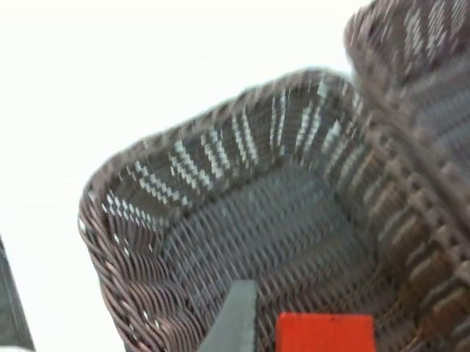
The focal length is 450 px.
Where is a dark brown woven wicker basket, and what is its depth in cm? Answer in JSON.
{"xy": [289, 188], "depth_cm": 32.0}
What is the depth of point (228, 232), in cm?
31.2
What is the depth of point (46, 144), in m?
0.351
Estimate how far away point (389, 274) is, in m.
0.293
